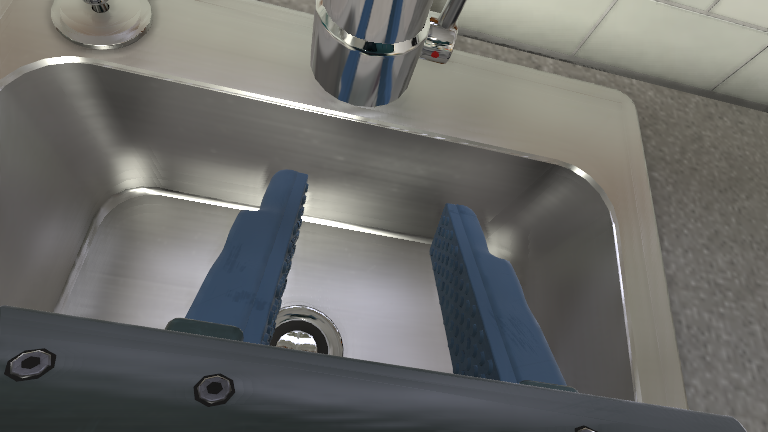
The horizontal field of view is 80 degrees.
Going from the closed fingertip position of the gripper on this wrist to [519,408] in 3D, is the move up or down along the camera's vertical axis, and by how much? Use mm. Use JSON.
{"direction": "down", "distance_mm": 28}

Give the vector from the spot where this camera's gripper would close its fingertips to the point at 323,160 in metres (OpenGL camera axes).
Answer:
(-0.050, 0.049, -0.259)

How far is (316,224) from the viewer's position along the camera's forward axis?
1.647 ft

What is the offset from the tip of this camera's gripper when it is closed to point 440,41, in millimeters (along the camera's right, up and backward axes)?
(44, 124, -176)

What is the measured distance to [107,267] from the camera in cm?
43.9

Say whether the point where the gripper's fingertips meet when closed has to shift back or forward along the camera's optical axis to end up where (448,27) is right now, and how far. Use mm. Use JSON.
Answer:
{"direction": "forward", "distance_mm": 174}

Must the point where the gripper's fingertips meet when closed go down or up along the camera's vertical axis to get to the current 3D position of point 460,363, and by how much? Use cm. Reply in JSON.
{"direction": "down", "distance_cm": 3.6}

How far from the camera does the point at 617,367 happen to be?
33.5cm

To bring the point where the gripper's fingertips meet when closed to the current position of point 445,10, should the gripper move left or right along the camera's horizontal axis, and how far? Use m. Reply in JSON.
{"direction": "right", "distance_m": 0.046}

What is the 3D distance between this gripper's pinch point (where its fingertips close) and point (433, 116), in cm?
24.2

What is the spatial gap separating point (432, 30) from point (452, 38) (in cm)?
1.6

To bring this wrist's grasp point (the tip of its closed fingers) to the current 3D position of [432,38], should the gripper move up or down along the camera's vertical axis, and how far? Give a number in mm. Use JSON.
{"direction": "up", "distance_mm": 126}

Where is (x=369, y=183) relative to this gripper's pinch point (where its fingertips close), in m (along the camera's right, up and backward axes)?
(-0.010, 0.030, -0.284)

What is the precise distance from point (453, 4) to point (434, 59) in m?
0.042

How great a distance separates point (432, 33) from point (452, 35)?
0.015m

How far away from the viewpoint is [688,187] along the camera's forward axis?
15.99 inches

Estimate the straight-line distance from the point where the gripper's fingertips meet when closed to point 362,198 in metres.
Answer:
0.309

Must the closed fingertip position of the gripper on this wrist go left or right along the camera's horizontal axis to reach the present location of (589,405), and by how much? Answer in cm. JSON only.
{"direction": "right", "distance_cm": 3.5}

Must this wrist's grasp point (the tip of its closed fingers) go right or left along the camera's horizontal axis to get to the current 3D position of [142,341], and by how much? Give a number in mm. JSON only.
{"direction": "left", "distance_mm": 27}

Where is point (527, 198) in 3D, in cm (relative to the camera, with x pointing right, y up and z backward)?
(13.5, 1.6, -43.3)
